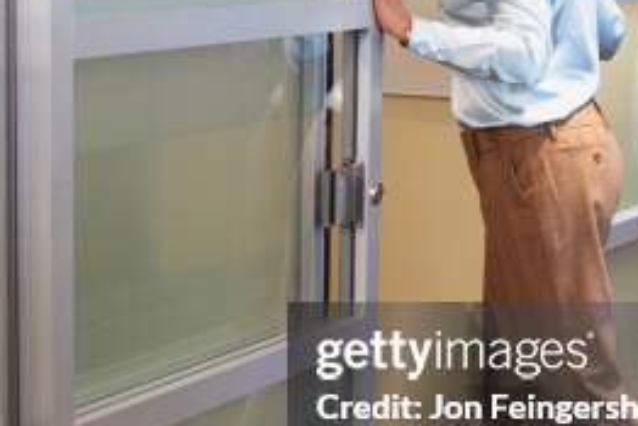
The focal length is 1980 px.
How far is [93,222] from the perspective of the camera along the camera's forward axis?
2765 mm

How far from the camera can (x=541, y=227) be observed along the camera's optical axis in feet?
11.5

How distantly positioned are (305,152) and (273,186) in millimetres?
101

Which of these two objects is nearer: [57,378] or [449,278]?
[57,378]

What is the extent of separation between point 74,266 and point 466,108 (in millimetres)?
1061

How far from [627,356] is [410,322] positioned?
2.68 feet

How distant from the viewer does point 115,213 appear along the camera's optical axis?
2.81 m

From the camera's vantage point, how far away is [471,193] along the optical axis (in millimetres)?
4261

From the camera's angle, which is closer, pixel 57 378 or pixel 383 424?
pixel 57 378

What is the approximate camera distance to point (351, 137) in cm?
341

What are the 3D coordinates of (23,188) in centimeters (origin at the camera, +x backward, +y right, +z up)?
(-261, -39, 3)

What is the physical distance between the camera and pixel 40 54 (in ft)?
8.40

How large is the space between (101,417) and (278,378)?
0.55m

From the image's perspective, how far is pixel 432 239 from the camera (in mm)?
4320

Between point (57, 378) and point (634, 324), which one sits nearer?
point (57, 378)

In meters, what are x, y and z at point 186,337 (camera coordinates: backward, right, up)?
(-3.05, -0.20, -0.19)

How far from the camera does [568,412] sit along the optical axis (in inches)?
141

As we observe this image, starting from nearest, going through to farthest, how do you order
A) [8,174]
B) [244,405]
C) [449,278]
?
1. [8,174]
2. [244,405]
3. [449,278]

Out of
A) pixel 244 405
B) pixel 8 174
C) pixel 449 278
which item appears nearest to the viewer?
pixel 8 174

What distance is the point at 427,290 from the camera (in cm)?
433

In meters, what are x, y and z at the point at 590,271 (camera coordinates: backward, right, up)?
(-3.55, 0.48, -0.10)

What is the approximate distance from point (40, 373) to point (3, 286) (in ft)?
0.44

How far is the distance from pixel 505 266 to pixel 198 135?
79cm
